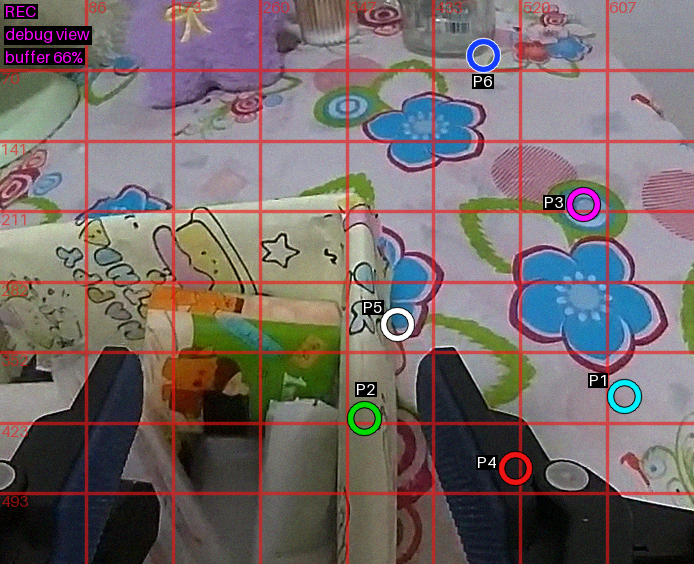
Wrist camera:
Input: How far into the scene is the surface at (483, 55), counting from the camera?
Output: ~0.465 m
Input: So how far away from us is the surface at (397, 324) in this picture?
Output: ~0.294 m
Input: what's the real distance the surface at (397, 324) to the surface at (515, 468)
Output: ~0.208 m
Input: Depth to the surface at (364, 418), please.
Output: ~0.151 m
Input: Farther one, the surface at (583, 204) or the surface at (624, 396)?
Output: The surface at (583, 204)
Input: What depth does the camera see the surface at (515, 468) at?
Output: ~0.087 m
